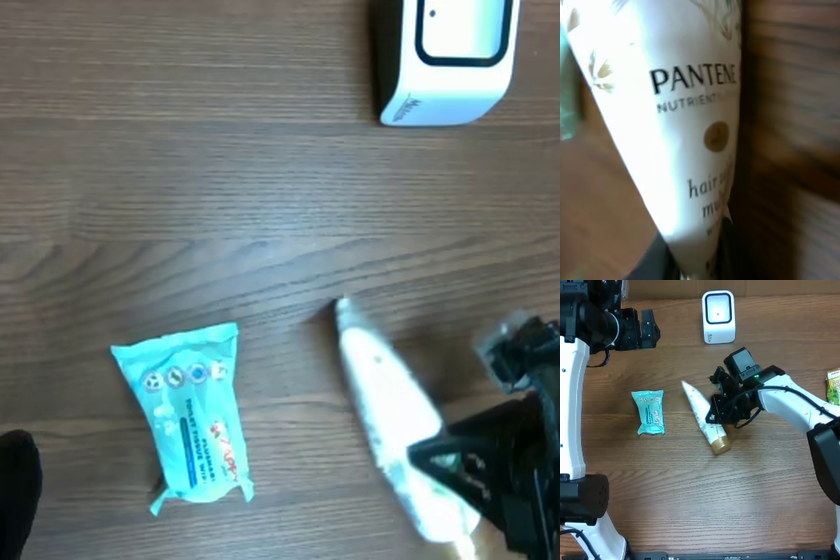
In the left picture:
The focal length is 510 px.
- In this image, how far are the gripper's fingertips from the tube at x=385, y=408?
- Close to 284 mm.
